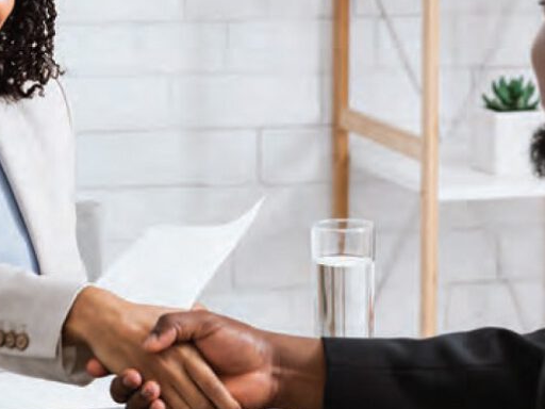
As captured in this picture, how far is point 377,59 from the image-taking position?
587 cm

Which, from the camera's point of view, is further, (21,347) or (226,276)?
(226,276)

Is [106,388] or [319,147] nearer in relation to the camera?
[106,388]

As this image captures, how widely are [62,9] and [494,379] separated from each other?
9.97 feet

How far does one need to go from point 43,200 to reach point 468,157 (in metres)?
2.06

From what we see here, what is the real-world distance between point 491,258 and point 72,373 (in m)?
3.22

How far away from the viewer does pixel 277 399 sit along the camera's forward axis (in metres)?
2.83

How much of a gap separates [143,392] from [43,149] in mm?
1128

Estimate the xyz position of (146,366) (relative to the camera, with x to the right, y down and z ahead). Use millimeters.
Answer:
(-120, 154, 2880)

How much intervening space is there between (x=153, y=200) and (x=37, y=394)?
9.08 ft

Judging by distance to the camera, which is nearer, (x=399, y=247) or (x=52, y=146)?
(x=52, y=146)

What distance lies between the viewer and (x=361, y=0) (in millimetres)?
5807

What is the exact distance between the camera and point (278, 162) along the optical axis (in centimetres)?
584

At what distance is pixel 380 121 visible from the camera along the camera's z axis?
18.1ft

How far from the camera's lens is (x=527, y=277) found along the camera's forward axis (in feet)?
20.1

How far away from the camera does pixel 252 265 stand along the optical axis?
19.4ft

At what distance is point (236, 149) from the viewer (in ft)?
19.0

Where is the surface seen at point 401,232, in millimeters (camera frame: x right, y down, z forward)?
(257, 56, 6024)

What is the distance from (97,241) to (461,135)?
1.69 metres

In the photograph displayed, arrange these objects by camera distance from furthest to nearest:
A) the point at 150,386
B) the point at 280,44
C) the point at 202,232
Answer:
the point at 280,44, the point at 202,232, the point at 150,386

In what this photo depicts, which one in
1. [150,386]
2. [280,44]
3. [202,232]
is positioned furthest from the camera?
[280,44]

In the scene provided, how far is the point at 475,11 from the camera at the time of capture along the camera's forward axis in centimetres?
591

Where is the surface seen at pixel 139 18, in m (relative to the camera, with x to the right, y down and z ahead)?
(-0.25, -0.35, 5.67)
